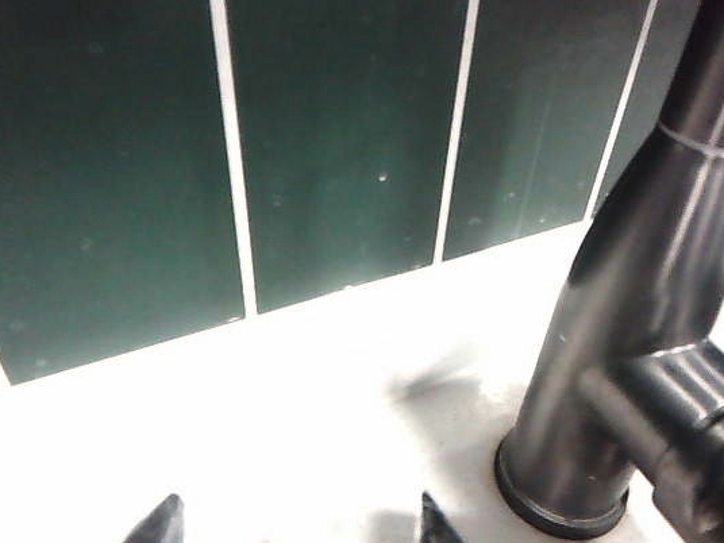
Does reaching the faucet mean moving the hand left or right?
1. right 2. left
1
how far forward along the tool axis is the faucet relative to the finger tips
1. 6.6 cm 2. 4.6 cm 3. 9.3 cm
1
